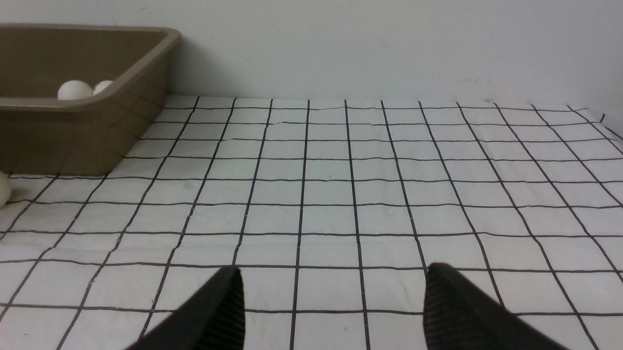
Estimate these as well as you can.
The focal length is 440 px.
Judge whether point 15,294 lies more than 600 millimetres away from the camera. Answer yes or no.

no

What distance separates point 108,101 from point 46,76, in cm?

roughly 25.8 centimetres

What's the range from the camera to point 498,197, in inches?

That's 16.2 inches.

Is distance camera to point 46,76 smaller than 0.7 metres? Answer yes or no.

yes

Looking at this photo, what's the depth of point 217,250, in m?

The depth is 0.354 metres.

